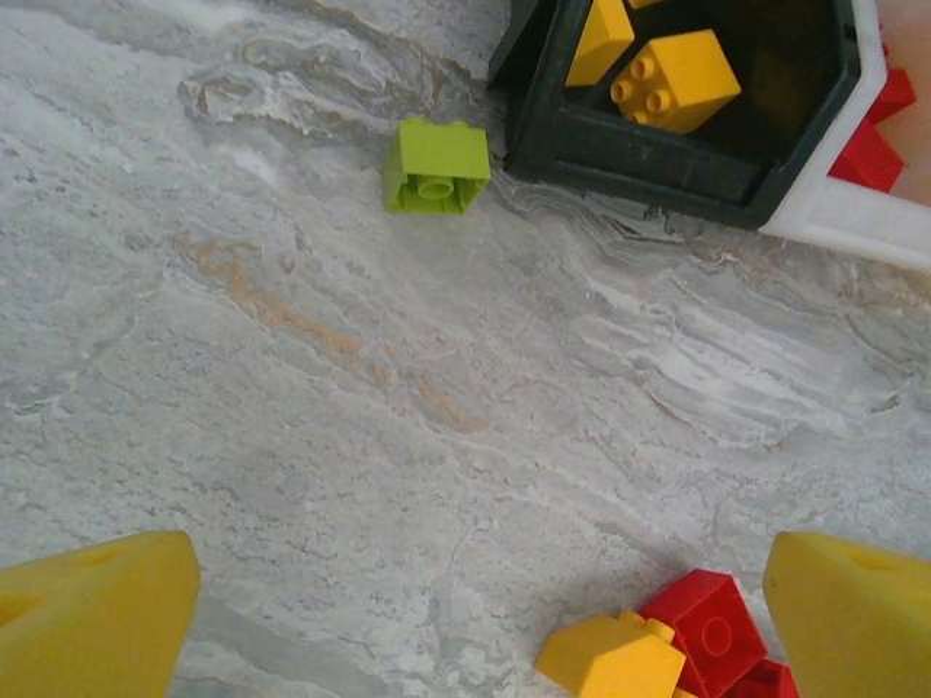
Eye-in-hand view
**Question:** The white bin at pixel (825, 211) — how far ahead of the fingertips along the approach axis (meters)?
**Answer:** 0.181 m

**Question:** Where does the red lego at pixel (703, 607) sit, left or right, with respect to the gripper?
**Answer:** Right

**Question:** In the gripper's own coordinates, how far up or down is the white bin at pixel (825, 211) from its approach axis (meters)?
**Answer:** Up by 0.020 m

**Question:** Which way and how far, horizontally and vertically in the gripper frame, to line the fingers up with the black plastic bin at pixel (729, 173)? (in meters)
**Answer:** Right by 0.100 m, then up by 0.037 m

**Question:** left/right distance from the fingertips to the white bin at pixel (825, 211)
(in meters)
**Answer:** Right by 0.150 m

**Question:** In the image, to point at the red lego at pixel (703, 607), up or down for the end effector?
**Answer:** Down

